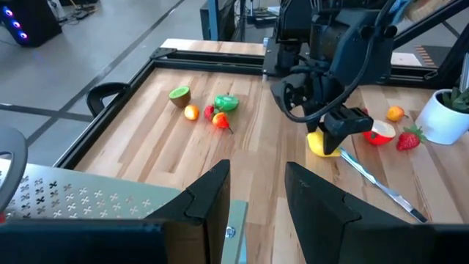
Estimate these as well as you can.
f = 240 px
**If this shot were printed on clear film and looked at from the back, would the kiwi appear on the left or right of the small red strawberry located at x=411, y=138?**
right

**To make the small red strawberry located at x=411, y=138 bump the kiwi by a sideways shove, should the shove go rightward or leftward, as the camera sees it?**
leftward

